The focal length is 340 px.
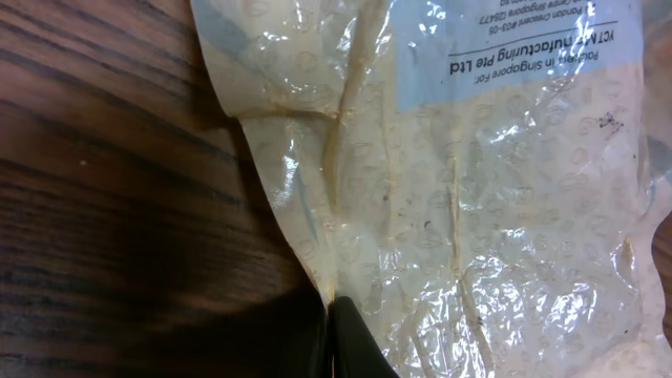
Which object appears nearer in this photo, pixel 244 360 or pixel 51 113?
pixel 51 113

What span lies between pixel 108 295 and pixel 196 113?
0.150 ft

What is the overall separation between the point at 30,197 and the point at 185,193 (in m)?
0.029

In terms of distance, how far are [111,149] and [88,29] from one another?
0.025 metres

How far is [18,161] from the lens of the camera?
67 mm

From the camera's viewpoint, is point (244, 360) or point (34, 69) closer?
point (34, 69)

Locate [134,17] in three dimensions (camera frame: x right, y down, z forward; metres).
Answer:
(-0.043, -0.037, 0.073)

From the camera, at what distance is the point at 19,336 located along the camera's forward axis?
0.069m

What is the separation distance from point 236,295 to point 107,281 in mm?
29

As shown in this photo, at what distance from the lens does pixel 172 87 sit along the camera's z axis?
0.254 ft

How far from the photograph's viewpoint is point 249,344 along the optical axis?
90mm

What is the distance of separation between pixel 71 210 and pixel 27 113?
0.81 inches

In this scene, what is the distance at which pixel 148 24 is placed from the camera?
7.4 cm

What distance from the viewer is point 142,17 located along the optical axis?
7.3 centimetres

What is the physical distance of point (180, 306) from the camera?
82mm

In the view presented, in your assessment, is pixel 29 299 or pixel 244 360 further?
pixel 244 360

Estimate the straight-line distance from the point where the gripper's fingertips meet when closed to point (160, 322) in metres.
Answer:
0.043

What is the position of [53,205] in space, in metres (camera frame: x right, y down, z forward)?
(-0.058, 0.004, 0.070)

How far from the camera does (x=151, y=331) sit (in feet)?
0.262

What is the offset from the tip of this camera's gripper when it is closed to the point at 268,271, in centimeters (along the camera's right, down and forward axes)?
(-1.7, -1.2, -0.4)

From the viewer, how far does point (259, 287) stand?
0.090 meters

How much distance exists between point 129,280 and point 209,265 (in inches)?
0.69

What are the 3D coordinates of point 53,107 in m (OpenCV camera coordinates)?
(-0.057, -0.016, 0.068)
